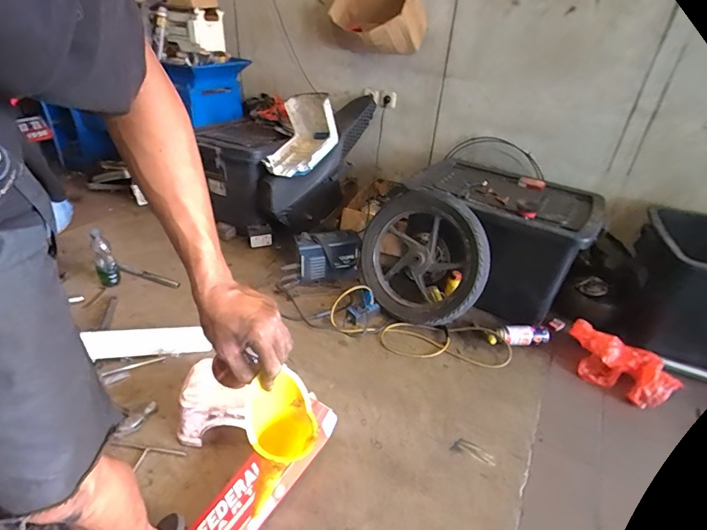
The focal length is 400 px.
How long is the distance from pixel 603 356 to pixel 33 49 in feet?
5.110

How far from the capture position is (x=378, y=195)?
2.167m

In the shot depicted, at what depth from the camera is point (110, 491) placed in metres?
0.574

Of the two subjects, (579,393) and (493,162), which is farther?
(493,162)

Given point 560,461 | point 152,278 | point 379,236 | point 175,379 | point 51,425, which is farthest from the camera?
point 152,278

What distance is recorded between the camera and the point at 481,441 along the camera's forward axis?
112.9cm

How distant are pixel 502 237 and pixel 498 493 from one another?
0.810 metres

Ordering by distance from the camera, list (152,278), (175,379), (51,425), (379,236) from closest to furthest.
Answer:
(51,425) → (175,379) → (379,236) → (152,278)

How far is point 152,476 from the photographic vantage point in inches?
39.76

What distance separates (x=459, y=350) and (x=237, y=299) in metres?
1.132

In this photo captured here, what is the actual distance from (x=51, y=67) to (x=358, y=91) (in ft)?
7.062

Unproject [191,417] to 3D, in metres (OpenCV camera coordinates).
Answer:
(-0.421, 0.396, 1.039)

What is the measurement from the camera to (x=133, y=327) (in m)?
1.448

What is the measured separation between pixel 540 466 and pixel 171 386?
109.7cm

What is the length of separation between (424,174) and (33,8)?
5.236ft

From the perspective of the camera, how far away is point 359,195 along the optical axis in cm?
198.2

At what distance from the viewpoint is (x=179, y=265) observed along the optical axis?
181.0 cm

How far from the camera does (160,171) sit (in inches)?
16.29

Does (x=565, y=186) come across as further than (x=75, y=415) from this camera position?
Yes

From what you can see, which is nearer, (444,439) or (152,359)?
(444,439)

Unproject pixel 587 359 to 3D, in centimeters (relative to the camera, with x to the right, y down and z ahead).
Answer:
(80.6, 32.4, 138.2)

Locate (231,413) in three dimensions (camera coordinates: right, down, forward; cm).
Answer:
(-30.9, 37.4, 101.3)

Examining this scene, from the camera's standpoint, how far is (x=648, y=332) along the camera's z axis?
63.41 inches
